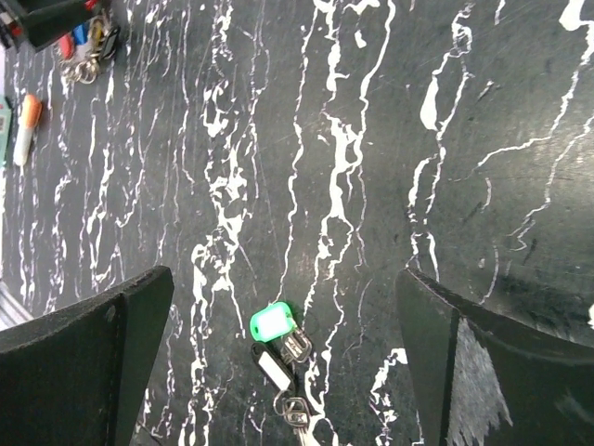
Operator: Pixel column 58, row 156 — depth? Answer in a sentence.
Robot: The estimated depth of pixel column 58, row 156 from the camera is 54.6cm.
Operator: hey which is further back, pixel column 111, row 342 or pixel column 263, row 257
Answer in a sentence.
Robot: Between pixel column 111, row 342 and pixel column 263, row 257, the greater distance from the camera belongs to pixel column 263, row 257.
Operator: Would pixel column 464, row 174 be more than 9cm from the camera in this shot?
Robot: yes
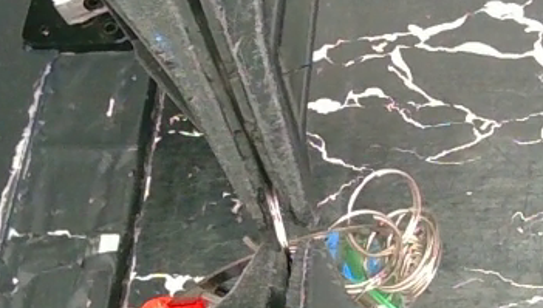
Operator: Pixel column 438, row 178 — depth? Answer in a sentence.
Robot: The estimated depth of pixel column 438, row 178 from the camera is 32.3cm.
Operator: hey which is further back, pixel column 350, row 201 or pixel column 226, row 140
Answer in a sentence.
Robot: Between pixel column 350, row 201 and pixel column 226, row 140, the greater distance from the camera belongs to pixel column 350, row 201.
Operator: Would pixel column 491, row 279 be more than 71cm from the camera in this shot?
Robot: no
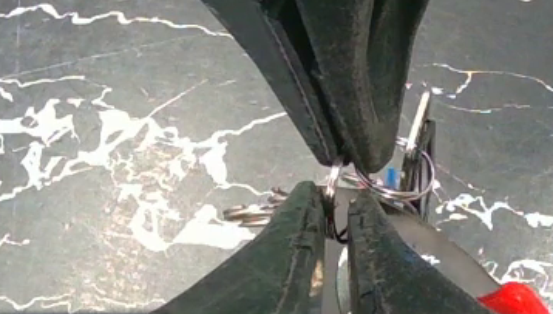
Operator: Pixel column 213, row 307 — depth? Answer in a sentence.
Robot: The estimated depth of pixel column 213, row 307 from the camera is 8.1cm.
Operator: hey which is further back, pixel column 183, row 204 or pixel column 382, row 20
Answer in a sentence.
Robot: Between pixel column 183, row 204 and pixel column 382, row 20, the greater distance from the camera belongs to pixel column 183, row 204.
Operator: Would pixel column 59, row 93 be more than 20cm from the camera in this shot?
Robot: yes
